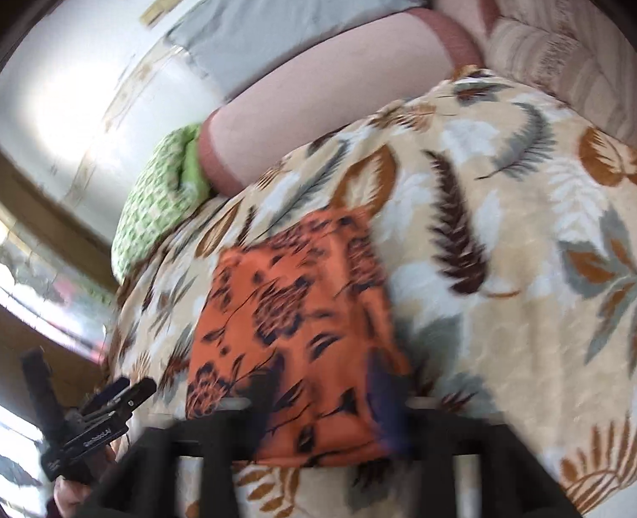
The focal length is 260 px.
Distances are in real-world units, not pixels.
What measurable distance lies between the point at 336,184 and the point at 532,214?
0.285m

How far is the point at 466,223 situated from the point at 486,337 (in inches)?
4.63

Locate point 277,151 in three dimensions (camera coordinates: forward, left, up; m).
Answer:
(0.595, 0.101, 0.267)

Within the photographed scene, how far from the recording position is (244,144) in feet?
1.950

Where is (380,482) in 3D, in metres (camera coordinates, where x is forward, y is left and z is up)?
(0.134, -0.046, -0.163)

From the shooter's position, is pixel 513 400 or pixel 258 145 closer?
pixel 513 400

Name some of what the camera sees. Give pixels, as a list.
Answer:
- striped cushion [573,50]
- window [33,283]

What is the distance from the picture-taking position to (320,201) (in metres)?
0.393

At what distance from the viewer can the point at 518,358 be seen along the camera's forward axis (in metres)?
0.133

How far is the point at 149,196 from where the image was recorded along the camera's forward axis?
61.9cm

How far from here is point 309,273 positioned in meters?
0.241

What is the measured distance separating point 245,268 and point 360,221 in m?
0.161

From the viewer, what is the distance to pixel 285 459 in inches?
5.65

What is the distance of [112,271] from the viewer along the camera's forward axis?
40.65 inches

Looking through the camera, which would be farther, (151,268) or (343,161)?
(151,268)

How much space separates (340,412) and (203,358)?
17.4cm

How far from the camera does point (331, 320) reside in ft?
0.599

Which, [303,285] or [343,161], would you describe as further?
[343,161]
